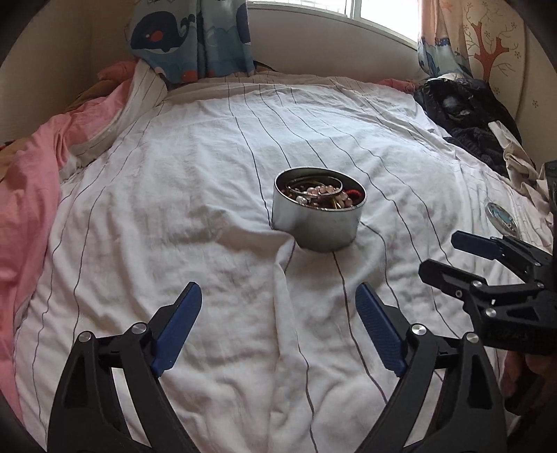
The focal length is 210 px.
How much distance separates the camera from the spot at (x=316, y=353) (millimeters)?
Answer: Maybe 134 millimeters.
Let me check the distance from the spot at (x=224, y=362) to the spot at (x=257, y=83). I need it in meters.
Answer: roughly 0.879 meters
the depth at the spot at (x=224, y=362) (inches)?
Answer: 4.8 inches or so.
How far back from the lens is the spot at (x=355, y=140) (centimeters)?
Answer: Around 39.0 centimeters.
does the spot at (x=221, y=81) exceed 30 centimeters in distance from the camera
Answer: yes
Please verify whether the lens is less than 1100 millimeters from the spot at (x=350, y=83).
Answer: yes
